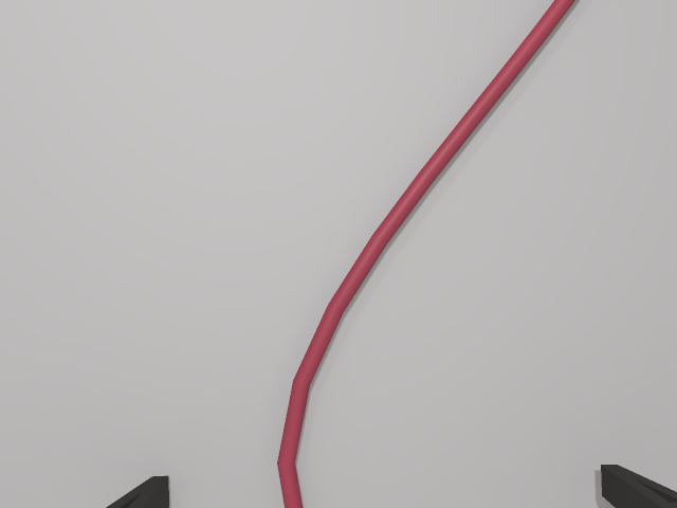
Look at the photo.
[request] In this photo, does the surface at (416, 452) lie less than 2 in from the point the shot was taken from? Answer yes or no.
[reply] No
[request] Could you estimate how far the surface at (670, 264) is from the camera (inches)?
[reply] 5.0
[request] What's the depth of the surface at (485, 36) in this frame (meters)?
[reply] 0.127
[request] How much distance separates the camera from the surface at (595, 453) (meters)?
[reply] 0.125
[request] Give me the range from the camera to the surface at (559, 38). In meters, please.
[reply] 0.128
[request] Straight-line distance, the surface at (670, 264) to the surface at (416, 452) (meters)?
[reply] 0.073
